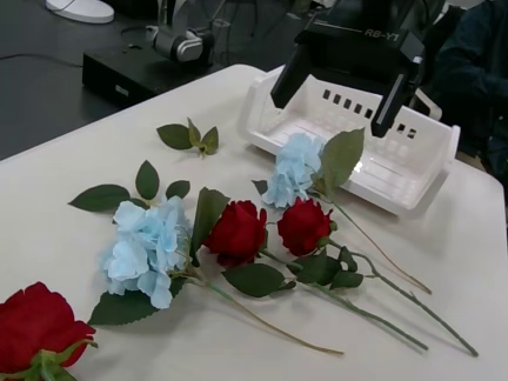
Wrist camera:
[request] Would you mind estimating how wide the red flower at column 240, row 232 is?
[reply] 5.9 centimetres
